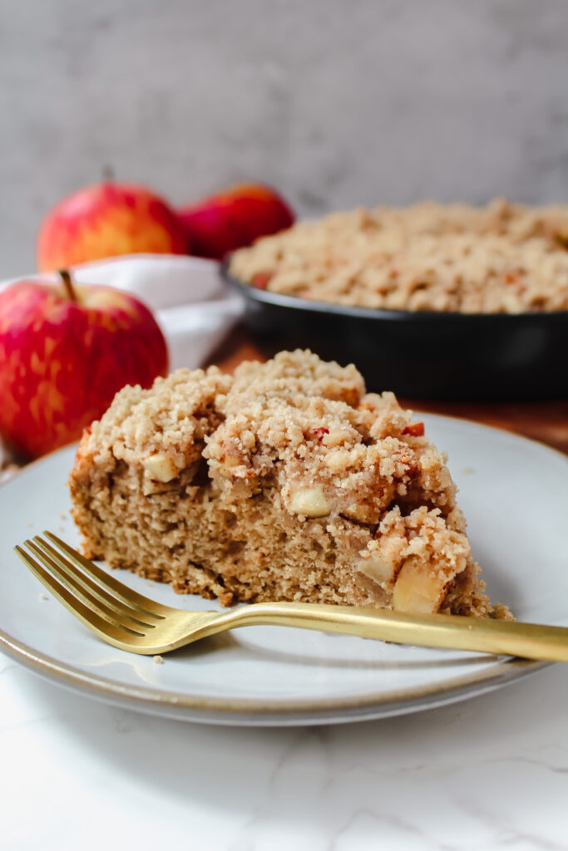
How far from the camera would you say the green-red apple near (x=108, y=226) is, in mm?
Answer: 686
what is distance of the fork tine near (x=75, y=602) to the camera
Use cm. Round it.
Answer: 36
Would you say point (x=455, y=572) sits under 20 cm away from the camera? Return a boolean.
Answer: False
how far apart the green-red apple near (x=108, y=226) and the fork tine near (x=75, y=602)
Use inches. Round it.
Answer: 14
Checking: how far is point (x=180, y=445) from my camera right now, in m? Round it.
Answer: 0.38
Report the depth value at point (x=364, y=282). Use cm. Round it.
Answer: 54
